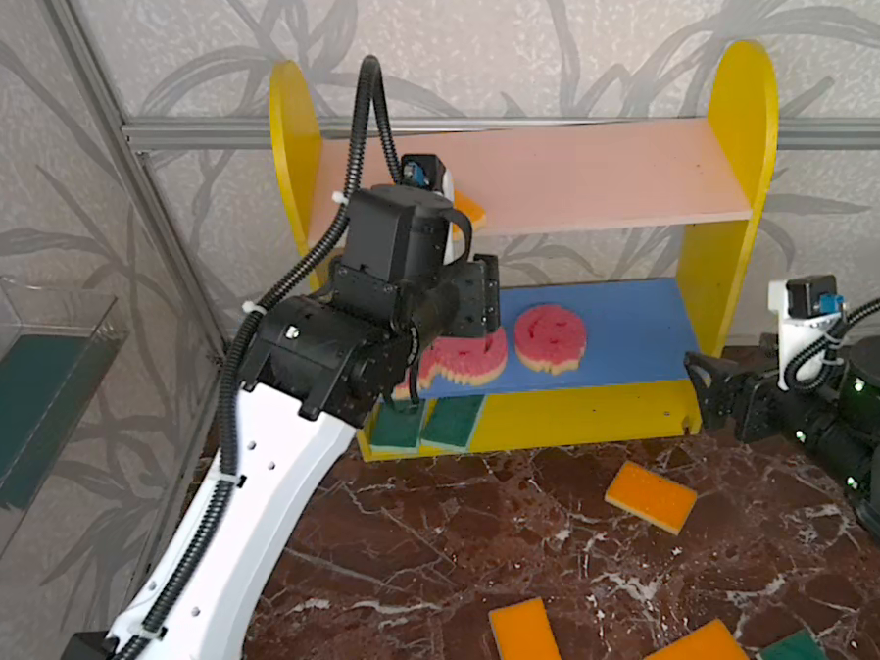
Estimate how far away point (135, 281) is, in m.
1.04
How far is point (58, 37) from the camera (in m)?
0.85
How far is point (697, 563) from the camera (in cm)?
97.9
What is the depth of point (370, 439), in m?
1.07
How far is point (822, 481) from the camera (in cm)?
106.6
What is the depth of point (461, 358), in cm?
96.7
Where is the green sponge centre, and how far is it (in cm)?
(451, 428), 109.5 cm
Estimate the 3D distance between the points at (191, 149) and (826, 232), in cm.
94.1
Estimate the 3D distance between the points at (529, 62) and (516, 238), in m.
0.28
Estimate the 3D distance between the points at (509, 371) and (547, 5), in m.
0.46
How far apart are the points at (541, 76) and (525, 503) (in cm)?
57.6
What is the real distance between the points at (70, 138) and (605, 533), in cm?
84.7
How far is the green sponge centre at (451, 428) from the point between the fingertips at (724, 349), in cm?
50.8
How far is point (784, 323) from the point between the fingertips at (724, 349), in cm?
11.1
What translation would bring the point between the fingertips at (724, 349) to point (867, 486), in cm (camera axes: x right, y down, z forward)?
6.5, 11.6, -16.1
